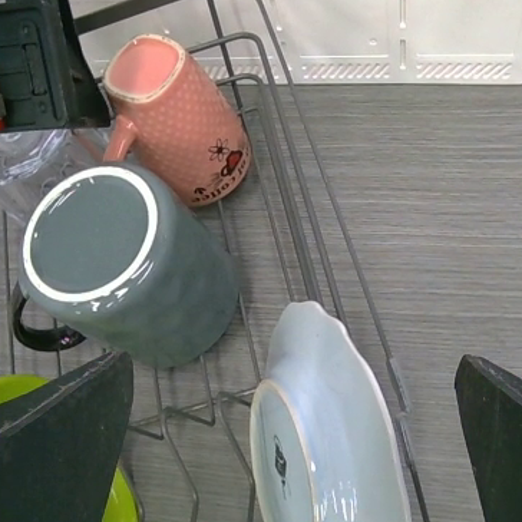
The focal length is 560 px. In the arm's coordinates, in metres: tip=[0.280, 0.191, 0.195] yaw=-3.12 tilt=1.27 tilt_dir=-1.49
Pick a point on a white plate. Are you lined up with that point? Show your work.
White plate: at (333, 499)
Where the gripper would land if it went straight down: (326, 413)
Error right in the picture ≈ 0.001 m
Error up in the picture ≈ -0.029 m
Picture right, in the arm's axes = (cos(yaw), sin(yaw)) = (cos(-3.12), sin(-3.12)) = (-1.000, -0.022)
Picture up, in the arm's axes = (-sin(yaw), cos(yaw)) = (0.022, -1.000)
Move = error right × picture right + error up × picture up = 0.001 × (-1.000, -0.022) + (-0.029) × (0.022, -1.000) = (-0.002, 0.029) m
Target = tip + move = (0.280, 0.191) + (-0.002, 0.029) = (0.278, 0.220) m
Length of the move = √((-0.002)² + 0.029²) = 0.029 m
Lined up (within 0.02 m)? 0.029 ≥ 0.02, so no
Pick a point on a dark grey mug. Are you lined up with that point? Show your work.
Dark grey mug: at (122, 266)
Where the gripper would land if it went straight down: (326, 413)
Error right in the picture ≈ -0.093 m
Error up in the picture ≈ 0.070 m
Picture right, in the arm's axes = (cos(yaw), sin(yaw)) = (cos(-3.12), sin(-3.12)) = (-1.000, -0.022)
Picture up, in the arm's axes = (-sin(yaw), cos(yaw)) = (0.022, -1.000)
Move = error right × picture right + error up × picture up = -0.093 × (-1.000, -0.022) + 0.070 × (0.022, -1.000) = (0.095, -0.068) m
Target = tip + move = (0.280, 0.191) + (0.095, -0.068) = (0.375, 0.123) m
Length of the move = √(0.095² + (-0.068)²) = 0.117 m
Lined up (within 0.02 m)? 0.117 ≥ 0.02, so no
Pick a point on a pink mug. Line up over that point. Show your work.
Pink mug: at (179, 124)
Where the gripper would land if it went straight down: (326, 413)
Error right in the picture ≈ -0.081 m
Error up in the picture ≈ 0.161 m
Picture right, in the arm's axes = (cos(yaw), sin(yaw)) = (cos(-3.12), sin(-3.12)) = (-1.000, -0.022)
Picture up, in the arm's axes = (-sin(yaw), cos(yaw)) = (0.022, -1.000)
Move = error right × picture right + error up × picture up = -0.081 × (-1.000, -0.022) + 0.161 × (0.022, -1.000) = (0.085, -0.159) m
Target = tip + move = (0.280, 0.191) + (0.085, -0.159) = (0.365, 0.032) m
Length of the move = √(0.085² + (-0.159)²) = 0.180 m
Lined up before the move (within 0.02 m)? 0.180 ≥ 0.02, so no
